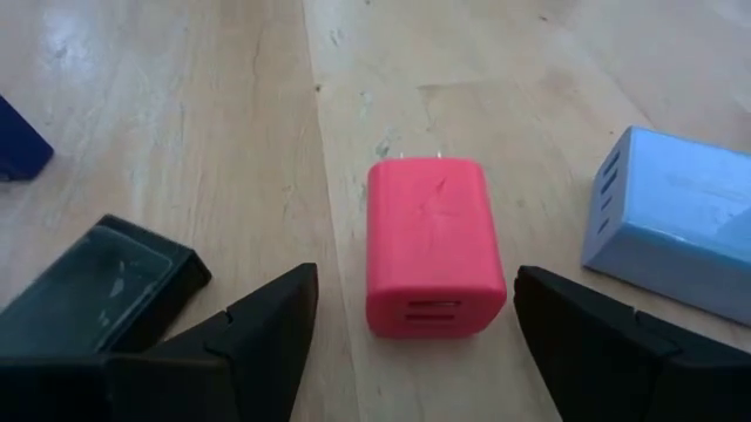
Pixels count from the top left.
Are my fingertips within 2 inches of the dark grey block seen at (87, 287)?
No.
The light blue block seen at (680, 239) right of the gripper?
Yes.
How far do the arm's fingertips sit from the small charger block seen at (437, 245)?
27 millimeters.
